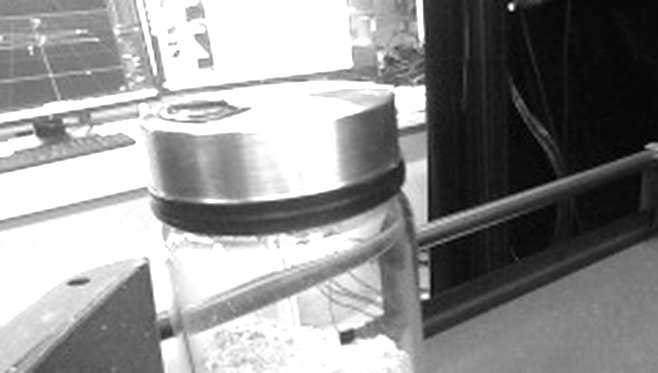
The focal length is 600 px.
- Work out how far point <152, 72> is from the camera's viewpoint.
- 1.81m.
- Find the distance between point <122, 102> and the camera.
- 1.76m.
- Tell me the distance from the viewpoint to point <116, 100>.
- 1.75m.
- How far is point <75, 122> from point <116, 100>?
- 0.14m.
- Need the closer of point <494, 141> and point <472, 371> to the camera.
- Point <472, 371>.
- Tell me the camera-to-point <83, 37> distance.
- 1.69m.
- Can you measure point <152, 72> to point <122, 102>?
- 0.13m.
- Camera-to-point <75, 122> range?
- 1.77m.
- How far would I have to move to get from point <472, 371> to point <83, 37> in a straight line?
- 1.71m.
